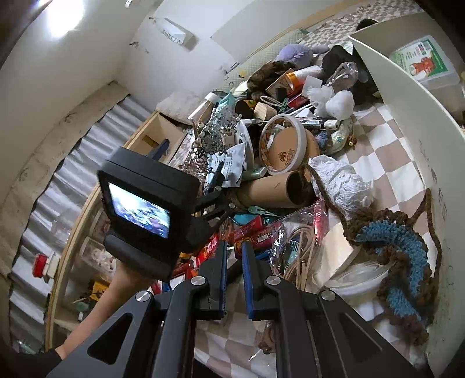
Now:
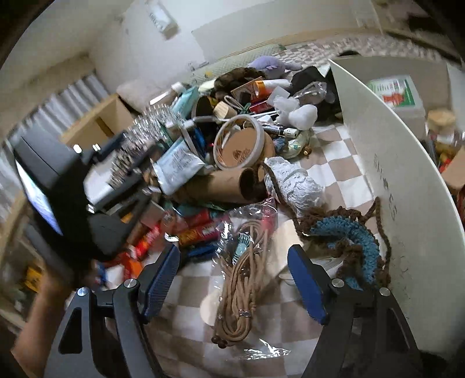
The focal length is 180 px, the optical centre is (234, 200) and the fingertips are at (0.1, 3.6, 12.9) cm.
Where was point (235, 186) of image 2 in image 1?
[283, 191]
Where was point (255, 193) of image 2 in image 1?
[305, 196]
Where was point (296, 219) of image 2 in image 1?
[345, 222]
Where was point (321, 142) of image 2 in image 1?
[365, 129]
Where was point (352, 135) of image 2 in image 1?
[394, 116]
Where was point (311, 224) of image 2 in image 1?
[357, 230]
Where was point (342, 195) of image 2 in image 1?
[392, 188]
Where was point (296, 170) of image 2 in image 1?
[341, 168]
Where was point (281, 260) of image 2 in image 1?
[331, 267]
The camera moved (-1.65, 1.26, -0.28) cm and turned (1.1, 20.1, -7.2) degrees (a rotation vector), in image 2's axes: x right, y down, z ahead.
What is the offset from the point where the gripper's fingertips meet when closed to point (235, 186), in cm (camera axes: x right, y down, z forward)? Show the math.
Match in image 1: (283, 191)
Lens distortion: small
Corrected for the turn = (283, 191) rotated by (-1.1, -20.1, 7.2) degrees = (219, 197)
Disparity in x = 219 − 235 = -16 px
Pixels from centre = 219 − 234 = -15 px
Depth = (focal length × move right − pixels from centre × move ahead) ÷ disparity = (180 × (-1.65) − (-15) × (-0.28)) ÷ (-16) = (-297 − 4.2) ÷ (-16) = -301.2 ÷ (-16) = 18.8 cm
Right of the camera = (x − centre x) × depth ÷ focal length = (235 − 234) × 18.8 ÷ 180 = 0.1 cm
Down from the camera = (y − centre y) × depth ÷ focal length = (186 − 200) × 18.8 ÷ 180 = -1.5 cm
Offset = (right, down, depth) − fingertips = (0.1, -1.5, 18.8) − (0.1, 3.6, 12.9) = (0.0, -5.1, 5.9) cm
Between the fingers? no
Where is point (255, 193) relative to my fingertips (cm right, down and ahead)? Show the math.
Match in image 1: (305, 196)
Lens distortion: too large to triangulate
Depth ≈ 21.1 cm
Right of the camera = (x − centre x) × depth ÷ focal length = (255 − 234) × 21.1 ÷ 180 = 2.5 cm
Down from the camera = (y − centre y) × depth ÷ focal length = (193 − 200) × 21.1 ÷ 180 = -0.8 cm
Offset = (right, down, depth) − fingertips = (2.5, -0.8, 21.1) − (0.1, 3.6, 12.9) = (2.4, -4.4, 8.2) cm
Between the fingers? no
